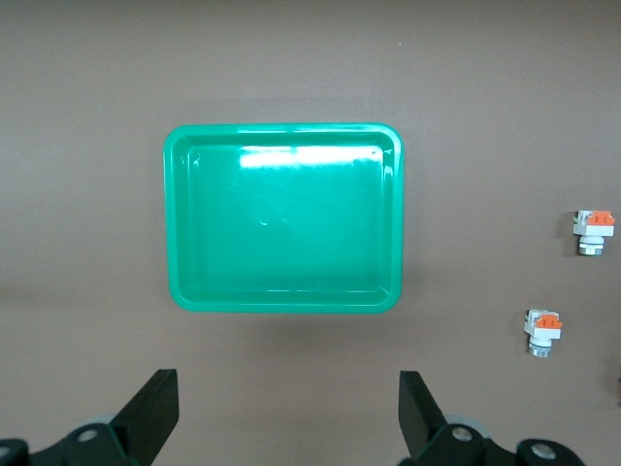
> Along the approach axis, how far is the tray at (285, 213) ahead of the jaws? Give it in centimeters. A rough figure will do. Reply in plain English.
Depth-wise, along the approach, the tray at (285, 213) lies in front of the fingers by 39 cm.
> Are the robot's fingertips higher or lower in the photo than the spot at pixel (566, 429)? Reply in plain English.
The robot's fingertips are higher in the photo.
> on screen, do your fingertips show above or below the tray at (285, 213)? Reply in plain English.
In the photo, the fingertips are below the tray at (285, 213).
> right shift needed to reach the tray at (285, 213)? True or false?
False.
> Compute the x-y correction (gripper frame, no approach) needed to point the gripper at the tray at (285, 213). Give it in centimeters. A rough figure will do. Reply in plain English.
The in-plane displacement from the gripper axis to the tray at (285, 213) amounts to 3 cm left and 6 cm up.
